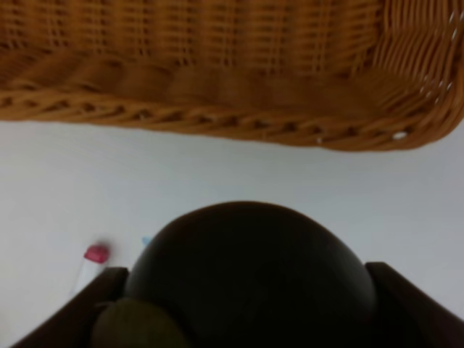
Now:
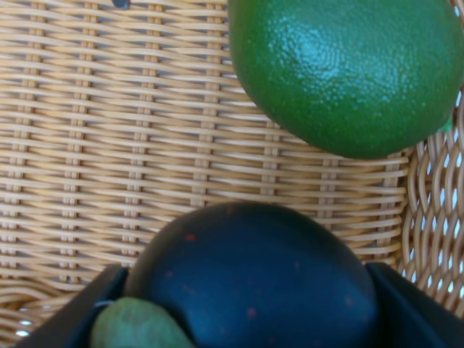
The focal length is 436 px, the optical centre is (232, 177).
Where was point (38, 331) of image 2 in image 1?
on the gripper
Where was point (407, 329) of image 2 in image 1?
on the gripper
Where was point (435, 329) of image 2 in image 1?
on the gripper
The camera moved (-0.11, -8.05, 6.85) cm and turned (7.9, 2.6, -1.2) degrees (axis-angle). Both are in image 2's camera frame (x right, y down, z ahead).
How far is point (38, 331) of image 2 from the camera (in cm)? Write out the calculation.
Match in image 1: it moves with the camera, so can't triangulate
Depth ≈ 9.8 cm
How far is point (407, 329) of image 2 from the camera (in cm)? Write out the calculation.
Match in image 1: it moves with the camera, so can't triangulate
Depth ≈ 10.7 cm
